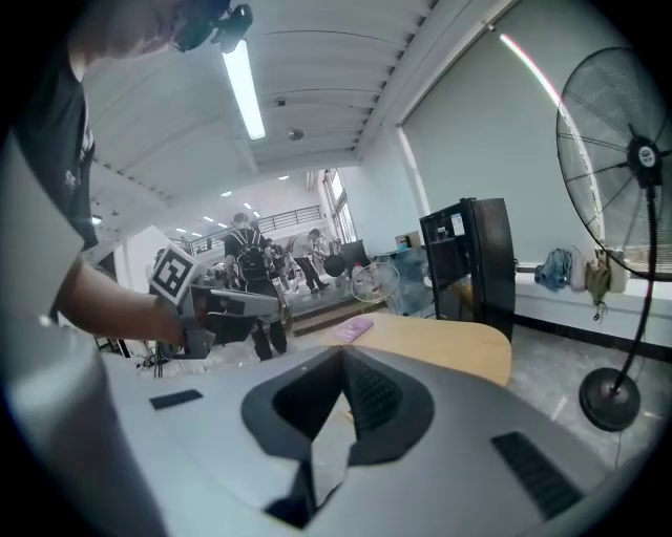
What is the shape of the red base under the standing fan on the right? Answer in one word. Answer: Round, though the base is black.
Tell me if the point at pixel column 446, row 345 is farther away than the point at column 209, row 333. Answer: Yes
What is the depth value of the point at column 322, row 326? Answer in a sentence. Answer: I'd estimate 219.6 cm.
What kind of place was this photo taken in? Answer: A large indoor workspace
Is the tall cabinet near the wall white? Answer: No, it's black.
